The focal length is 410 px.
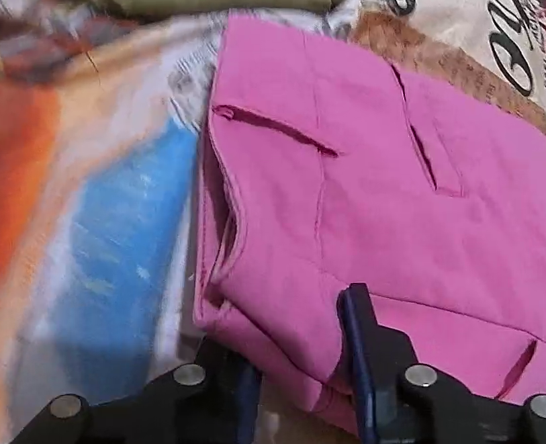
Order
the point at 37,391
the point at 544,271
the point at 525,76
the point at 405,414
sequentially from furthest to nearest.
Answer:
the point at 525,76 → the point at 544,271 → the point at 37,391 → the point at 405,414

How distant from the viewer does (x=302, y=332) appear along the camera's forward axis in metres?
0.098

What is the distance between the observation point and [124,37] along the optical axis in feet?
0.904

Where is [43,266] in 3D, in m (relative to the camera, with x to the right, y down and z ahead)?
(-0.090, 0.019, 0.145)

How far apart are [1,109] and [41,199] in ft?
0.290

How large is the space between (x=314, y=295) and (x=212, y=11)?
0.245 metres

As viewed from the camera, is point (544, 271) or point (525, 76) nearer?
point (544, 271)

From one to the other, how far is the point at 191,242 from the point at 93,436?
0.304 ft

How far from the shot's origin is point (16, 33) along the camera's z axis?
22.7cm

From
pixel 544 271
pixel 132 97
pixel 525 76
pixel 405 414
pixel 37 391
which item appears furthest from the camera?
pixel 525 76

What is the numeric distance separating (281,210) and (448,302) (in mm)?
70

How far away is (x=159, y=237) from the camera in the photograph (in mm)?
152

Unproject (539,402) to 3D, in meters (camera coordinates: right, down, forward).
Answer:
(0.052, 0.037, 0.064)

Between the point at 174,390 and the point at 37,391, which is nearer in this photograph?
the point at 174,390

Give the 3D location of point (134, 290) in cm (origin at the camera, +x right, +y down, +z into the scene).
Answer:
(-5.0, 2.5, 14.1)

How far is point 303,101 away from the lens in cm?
16.6

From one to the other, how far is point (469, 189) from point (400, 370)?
0.401ft

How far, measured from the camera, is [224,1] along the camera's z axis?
0.879 feet

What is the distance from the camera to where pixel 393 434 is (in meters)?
0.067

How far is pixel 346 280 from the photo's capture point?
130mm

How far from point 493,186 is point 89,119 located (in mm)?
235

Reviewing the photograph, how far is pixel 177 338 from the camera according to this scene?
0.134 metres
